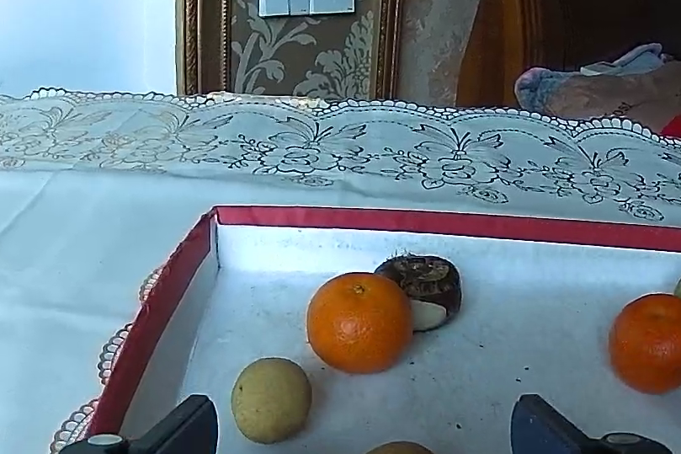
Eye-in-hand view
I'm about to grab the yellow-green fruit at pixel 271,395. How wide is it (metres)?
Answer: I'd estimate 0.028 m.
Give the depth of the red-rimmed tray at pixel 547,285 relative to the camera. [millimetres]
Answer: About 325 mm.
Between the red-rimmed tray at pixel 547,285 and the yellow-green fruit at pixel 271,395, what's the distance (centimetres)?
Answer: I get 17.6 cm.
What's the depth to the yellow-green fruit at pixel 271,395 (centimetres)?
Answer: It's 20.8 cm away.
